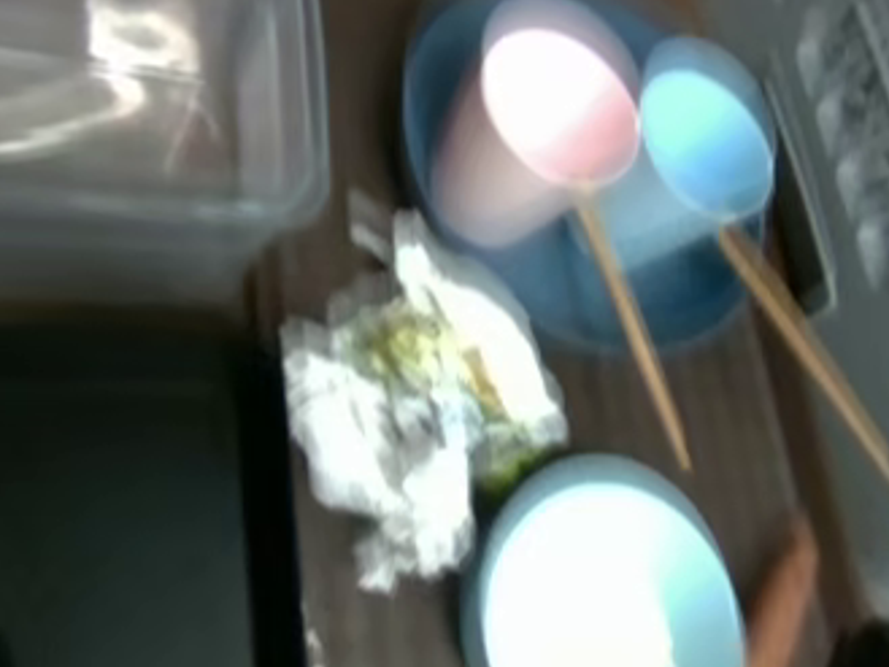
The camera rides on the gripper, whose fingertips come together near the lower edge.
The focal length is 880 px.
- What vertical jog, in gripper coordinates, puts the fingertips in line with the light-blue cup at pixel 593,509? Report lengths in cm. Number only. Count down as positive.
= 15.2
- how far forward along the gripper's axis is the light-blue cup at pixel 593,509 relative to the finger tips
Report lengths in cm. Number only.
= 23.6
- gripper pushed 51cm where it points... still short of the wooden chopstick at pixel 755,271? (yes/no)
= no
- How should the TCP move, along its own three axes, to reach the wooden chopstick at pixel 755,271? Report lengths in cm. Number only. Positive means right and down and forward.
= (16.2, 8.0, 33.1)
